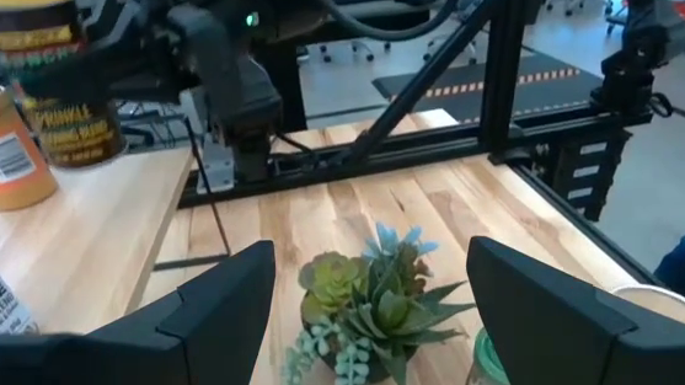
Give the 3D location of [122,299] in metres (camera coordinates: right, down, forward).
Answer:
(-0.127, 0.062, 0.228)

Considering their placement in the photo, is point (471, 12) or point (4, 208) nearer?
point (4, 208)

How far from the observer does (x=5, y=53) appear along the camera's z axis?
21.2cm

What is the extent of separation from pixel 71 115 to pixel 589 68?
3516mm

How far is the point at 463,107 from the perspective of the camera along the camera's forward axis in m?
2.55

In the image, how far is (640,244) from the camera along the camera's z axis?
147.1 centimetres

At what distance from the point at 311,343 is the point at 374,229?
21.8cm

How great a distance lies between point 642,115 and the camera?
63.3 centimetres

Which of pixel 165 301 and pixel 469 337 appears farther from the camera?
pixel 469 337

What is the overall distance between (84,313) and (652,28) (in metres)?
0.74

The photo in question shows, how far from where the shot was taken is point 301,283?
0.33m

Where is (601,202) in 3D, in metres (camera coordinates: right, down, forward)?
(0.458, 0.017, 0.701)

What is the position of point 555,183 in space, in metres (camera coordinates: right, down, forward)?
(0.356, -0.014, 0.666)

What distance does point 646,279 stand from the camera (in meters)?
0.39

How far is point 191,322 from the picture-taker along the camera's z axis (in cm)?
6.1

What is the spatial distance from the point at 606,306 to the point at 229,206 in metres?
0.53

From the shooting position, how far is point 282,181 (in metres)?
0.57

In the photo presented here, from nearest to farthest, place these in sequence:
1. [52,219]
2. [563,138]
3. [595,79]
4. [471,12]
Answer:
[52,219], [471,12], [563,138], [595,79]

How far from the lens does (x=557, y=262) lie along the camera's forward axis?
0.42 meters

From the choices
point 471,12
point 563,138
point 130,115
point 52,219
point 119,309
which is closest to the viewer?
point 119,309

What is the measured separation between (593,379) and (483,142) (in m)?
0.59

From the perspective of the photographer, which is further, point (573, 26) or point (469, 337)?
point (573, 26)

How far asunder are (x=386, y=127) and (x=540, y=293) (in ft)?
1.63
